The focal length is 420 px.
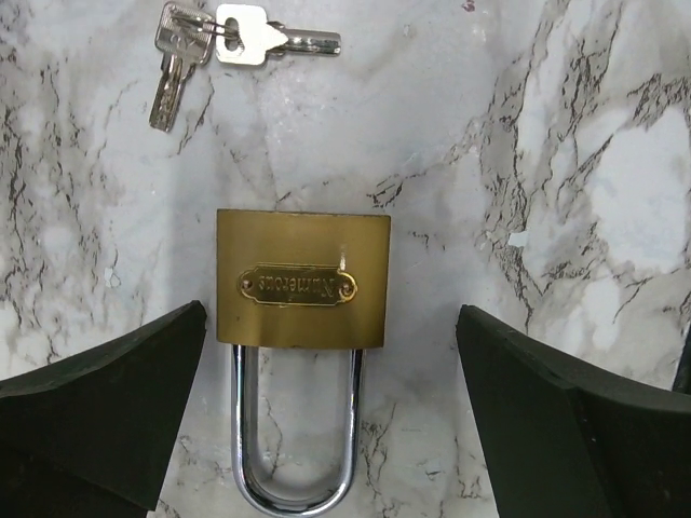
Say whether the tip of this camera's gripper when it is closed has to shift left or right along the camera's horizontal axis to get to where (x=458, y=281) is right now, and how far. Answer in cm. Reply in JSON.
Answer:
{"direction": "right", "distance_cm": 4.6}

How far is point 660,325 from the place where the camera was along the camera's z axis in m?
0.16

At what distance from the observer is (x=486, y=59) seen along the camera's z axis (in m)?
0.14

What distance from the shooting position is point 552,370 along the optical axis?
8.9 cm

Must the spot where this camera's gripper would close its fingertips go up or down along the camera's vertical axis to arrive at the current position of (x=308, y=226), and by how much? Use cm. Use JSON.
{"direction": "up", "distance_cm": 3.1}

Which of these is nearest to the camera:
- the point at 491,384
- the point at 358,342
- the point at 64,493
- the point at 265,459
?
the point at 64,493

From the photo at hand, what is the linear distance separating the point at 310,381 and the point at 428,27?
132mm

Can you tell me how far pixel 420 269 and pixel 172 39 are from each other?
115 millimetres

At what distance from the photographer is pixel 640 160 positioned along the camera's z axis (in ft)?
0.49

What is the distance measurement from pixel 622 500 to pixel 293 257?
10.1 centimetres

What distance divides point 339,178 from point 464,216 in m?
0.05

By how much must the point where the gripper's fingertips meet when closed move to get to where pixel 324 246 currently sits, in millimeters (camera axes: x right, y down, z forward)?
(-1, -24, -13)

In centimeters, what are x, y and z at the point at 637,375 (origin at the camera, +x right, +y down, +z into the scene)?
(11.2, 4.3, 16.2)

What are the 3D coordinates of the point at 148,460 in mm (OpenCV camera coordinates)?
(-52, 51, 110)

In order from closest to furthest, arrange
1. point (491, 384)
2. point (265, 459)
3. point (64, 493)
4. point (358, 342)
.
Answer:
point (64, 493), point (491, 384), point (358, 342), point (265, 459)

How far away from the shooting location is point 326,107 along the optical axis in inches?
5.70

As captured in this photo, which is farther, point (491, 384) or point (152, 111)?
point (152, 111)

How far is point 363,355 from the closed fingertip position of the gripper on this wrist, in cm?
2.1

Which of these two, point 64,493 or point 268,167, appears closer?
point 64,493

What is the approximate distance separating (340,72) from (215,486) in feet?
0.53

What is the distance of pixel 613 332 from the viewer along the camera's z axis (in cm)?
15.9

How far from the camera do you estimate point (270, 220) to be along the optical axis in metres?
0.14

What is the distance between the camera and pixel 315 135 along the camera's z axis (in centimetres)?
14.6

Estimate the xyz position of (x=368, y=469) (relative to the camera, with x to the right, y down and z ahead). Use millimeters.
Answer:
(8, 80, 164)

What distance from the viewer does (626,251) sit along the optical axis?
15.5cm

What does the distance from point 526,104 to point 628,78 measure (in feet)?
0.12
